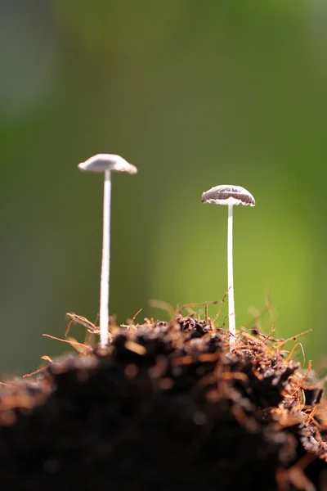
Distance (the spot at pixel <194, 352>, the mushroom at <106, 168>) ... 5 cm
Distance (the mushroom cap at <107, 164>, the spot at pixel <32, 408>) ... 7 cm
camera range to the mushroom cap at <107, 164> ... 19 cm
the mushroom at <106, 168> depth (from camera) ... 19 cm
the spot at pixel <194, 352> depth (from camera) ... 18 cm
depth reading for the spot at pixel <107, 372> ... 17 cm
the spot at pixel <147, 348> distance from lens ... 18 cm
